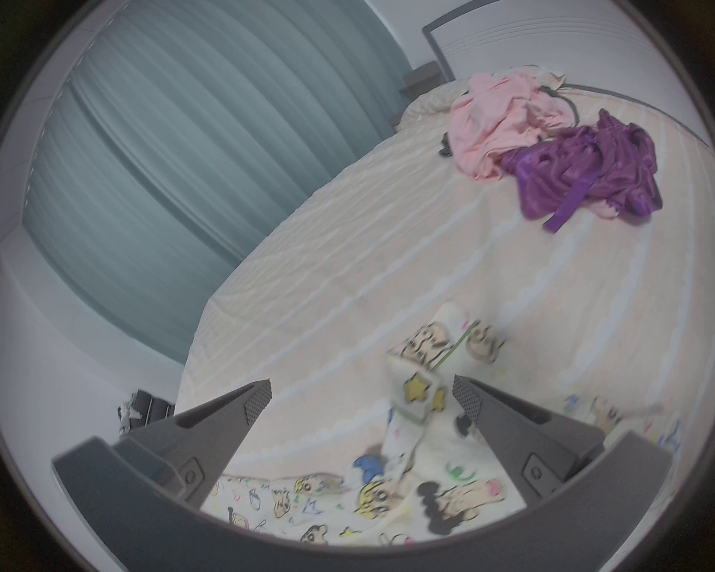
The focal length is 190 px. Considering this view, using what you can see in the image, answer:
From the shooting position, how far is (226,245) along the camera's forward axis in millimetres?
1140

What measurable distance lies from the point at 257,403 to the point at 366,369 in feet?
0.478

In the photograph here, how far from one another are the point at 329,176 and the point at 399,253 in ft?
3.546

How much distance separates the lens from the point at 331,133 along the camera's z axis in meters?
0.973

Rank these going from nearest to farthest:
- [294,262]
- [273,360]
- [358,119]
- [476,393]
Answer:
[476,393] → [273,360] → [294,262] → [358,119]

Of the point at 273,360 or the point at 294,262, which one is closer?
the point at 273,360

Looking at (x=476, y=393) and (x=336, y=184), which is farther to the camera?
(x=336, y=184)

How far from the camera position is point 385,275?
274mm

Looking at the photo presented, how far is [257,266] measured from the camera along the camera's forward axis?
710 mm

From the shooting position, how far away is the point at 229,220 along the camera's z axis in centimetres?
106.5

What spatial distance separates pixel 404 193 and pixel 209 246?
4.355ft

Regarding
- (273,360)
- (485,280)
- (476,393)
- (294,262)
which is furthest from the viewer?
(294,262)

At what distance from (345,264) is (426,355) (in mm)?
224

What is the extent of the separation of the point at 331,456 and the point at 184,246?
1.536 meters

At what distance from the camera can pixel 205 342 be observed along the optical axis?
620 mm

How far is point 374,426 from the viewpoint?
0.524 ft

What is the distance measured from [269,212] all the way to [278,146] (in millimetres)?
407

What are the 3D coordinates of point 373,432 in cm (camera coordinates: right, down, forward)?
(1.5, 13.8, 15.6)

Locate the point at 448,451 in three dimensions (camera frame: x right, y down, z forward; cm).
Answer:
(6.8, 12.3, 10.9)

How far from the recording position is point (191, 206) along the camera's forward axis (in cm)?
93.2

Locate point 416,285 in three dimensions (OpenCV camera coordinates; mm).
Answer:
(73, -1, 230)

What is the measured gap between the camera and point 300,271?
1.447 feet

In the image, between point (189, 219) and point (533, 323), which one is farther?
point (189, 219)
